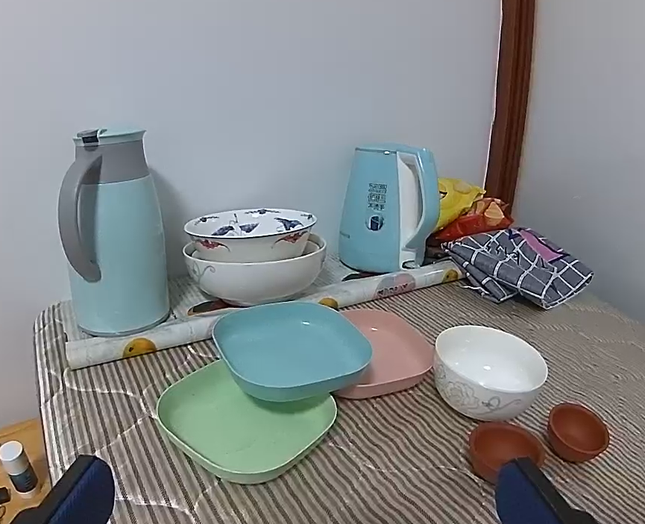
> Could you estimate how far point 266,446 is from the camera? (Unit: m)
Approx. 0.372 m
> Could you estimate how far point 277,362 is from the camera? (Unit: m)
Approx. 0.441 m
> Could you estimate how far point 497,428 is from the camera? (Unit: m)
Approx. 0.380 m
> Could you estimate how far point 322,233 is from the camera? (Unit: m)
Approx. 0.821 m
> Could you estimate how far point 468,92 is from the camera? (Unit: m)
Approx. 0.928 m
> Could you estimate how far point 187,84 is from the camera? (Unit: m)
Approx. 0.596 m
